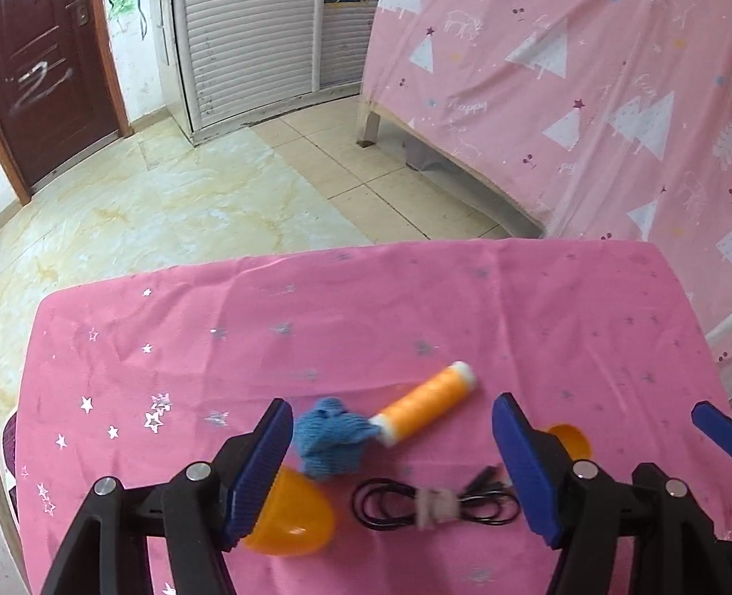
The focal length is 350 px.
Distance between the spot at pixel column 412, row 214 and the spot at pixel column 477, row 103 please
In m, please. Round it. about 0.52 m
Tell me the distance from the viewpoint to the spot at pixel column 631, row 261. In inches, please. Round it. about 10 in
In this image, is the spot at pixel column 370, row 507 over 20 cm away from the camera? nope
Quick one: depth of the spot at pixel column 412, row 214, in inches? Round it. about 53 in
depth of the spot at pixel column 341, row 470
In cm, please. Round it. about 13 cm
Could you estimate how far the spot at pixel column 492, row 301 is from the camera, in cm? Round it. about 21 cm
